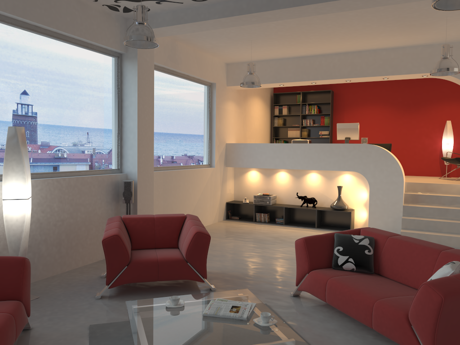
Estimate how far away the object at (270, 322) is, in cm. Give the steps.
Opposite edges: (253, 320), (277, 321)
True size ≈ 17.8 cm
Size in the image = sqrt((277 - 253)^2 + (321 - 320)^2) = 24 px
Focal length ≈ 400 px
Depth = focal length * true size / size in the image = 400 * 17.8 / 24 = 296.7 cm
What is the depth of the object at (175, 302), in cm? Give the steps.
Opposite edges: (165, 302), (184, 302)
True size ≈ 15.1 cm
Size in the image = 184 - 165 = 19 px
Depth = focal length * true size / size in the image = 400 * 15.1 / 19 = 317.9 cm
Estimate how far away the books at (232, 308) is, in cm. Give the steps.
Opposite edges: (206, 307), (252, 311)
True size ≈ 36.5 cm
Size in the image = sqrt((252 - 206)^2 + (311 - 307)^2) = 46 px
Depth = focal length * true size / size in the image = 400 * 36.5 / 46 = 317.4 cm
